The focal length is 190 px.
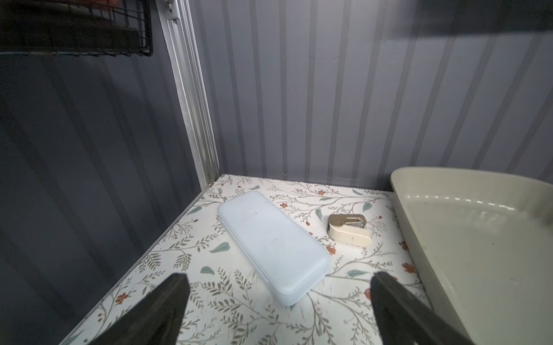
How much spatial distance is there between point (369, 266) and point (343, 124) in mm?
266

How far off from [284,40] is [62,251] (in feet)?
1.528

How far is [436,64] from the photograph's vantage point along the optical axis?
0.339 m

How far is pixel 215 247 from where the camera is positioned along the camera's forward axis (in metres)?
0.315

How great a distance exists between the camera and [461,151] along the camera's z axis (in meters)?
0.391

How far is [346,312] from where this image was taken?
0.229 metres

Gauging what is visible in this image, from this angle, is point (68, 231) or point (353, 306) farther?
point (68, 231)

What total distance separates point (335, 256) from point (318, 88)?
302 millimetres

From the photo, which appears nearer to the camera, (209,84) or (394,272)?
(394,272)

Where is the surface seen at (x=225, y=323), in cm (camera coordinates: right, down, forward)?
(-5.8, 16.4, 22.3)

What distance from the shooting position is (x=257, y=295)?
9.79 inches

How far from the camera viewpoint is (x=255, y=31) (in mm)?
385

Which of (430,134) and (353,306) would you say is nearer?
(353,306)

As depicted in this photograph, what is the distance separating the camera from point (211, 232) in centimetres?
34.4

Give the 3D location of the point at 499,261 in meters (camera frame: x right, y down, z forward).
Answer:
(0.317, 0.119, 0.274)

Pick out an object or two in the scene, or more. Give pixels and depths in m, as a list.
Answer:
- pale blue slab [269,241]: 0.282 m

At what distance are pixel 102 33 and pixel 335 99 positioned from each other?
366 millimetres

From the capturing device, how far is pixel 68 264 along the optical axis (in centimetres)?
25.8
